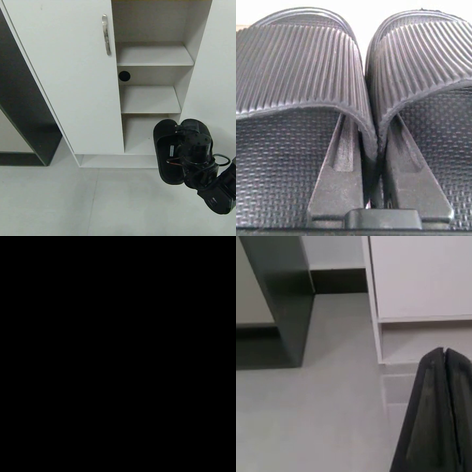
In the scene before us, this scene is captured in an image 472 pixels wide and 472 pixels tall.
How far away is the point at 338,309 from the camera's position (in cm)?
90.5

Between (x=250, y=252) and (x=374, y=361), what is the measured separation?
13.18 inches

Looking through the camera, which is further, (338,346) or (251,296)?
(338,346)

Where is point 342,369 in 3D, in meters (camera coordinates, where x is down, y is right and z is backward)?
(0.036, -0.024, -0.781)

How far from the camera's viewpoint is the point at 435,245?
54.8 cm

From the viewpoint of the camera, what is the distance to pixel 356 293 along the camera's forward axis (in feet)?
3.06

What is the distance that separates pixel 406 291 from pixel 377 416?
252mm

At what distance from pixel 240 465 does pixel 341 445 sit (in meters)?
0.18

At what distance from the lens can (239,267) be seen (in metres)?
0.60

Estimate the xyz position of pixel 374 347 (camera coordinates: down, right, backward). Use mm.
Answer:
(-12, 48, -810)

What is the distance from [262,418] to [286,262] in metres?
0.31

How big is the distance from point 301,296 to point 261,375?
7.98 inches

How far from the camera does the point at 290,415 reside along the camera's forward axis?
0.72 meters

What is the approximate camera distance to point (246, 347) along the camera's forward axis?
79.8cm

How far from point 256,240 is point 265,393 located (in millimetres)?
308

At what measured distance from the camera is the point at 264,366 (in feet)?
2.58

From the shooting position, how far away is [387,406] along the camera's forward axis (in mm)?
707

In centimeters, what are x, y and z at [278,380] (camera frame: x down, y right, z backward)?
(5.8, -15.9, -77.9)

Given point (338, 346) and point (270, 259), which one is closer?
point (270, 259)

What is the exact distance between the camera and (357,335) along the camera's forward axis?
2.731 ft
